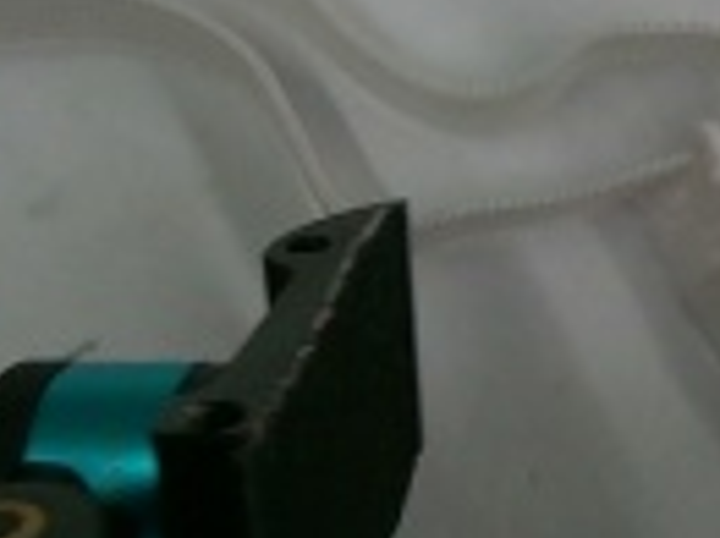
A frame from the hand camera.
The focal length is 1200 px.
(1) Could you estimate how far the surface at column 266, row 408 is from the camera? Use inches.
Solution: 2.8 inches.
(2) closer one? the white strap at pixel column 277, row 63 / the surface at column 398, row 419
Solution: The surface at column 398, row 419.
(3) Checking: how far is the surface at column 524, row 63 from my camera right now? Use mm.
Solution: 124 millimeters.
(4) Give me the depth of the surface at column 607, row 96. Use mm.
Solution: 123 millimeters.
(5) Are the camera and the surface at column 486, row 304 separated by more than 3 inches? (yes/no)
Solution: Yes.
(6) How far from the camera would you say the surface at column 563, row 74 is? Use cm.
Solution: 12.4 centimeters.
